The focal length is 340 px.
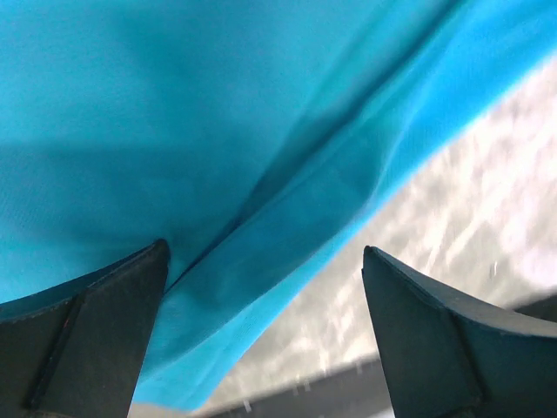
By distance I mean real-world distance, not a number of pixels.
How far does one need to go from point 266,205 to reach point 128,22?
9.2 centimetres

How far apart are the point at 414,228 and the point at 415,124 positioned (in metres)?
0.078

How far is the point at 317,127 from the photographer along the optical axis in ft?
0.504

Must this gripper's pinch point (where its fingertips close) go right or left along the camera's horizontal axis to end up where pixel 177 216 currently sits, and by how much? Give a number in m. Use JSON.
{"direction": "left", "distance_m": 0.037}

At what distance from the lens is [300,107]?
144 millimetres

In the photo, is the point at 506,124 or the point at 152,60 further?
the point at 506,124

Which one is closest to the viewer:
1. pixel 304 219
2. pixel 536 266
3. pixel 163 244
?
pixel 163 244

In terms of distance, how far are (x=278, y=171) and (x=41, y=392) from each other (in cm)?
11.5

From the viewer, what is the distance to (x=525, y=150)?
0.748ft

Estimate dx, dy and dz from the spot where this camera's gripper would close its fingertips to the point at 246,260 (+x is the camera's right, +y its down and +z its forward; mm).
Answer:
(-9, 6, 16)

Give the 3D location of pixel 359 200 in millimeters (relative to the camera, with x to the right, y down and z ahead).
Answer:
(42, -5, 174)

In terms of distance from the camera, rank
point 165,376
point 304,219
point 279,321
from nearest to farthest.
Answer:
point 304,219 → point 165,376 → point 279,321

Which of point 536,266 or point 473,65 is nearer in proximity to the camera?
point 473,65

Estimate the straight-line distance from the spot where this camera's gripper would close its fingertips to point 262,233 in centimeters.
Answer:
1.8

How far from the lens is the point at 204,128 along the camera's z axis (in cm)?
13.2

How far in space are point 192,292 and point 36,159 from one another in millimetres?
84

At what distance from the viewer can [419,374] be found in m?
0.090

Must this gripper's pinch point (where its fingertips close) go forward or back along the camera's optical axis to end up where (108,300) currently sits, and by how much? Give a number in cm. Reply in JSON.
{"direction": "back", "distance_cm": 5.1}

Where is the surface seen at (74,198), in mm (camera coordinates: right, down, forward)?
(-73, -4, 122)

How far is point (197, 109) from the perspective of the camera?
12.7 cm

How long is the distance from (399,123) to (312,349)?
0.175m

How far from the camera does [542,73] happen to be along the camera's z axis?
0.195m

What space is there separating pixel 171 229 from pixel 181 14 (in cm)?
8.2

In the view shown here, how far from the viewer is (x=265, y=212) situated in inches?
6.48

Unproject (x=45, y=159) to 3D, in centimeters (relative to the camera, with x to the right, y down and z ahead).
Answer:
(-7.8, -1.7, 11.3)

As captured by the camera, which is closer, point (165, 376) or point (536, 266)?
point (165, 376)

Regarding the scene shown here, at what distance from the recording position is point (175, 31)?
111mm
